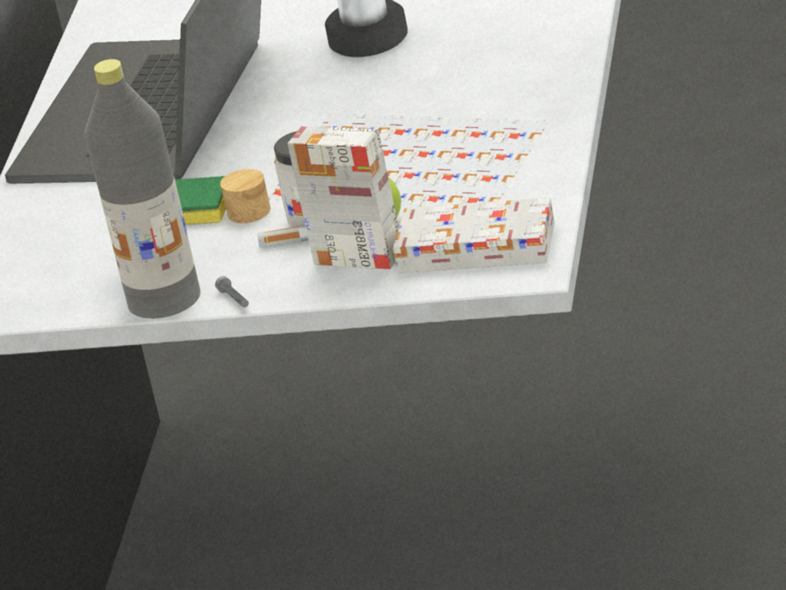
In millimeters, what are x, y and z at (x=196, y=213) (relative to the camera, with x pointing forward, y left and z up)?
(4125, 238, 99)

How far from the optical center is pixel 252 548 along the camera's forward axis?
4865mm

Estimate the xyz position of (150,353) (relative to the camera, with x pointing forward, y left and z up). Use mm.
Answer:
(5365, 381, -91)

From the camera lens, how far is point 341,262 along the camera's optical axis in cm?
398.7

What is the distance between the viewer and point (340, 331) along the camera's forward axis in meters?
5.321

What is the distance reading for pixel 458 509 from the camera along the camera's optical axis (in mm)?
4858

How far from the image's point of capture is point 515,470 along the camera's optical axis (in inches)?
193.55

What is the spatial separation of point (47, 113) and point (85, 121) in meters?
0.067

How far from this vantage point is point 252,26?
445.9cm

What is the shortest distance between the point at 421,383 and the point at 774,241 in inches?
24.36

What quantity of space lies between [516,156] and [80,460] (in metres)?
0.949

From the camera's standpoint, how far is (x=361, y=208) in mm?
3931

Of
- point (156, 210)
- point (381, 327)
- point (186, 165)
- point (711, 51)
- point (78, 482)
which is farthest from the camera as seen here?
point (711, 51)

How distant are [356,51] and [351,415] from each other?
0.847 metres

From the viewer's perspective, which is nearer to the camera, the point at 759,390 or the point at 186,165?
the point at 186,165

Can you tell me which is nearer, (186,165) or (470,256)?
(470,256)

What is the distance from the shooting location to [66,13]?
646.0cm
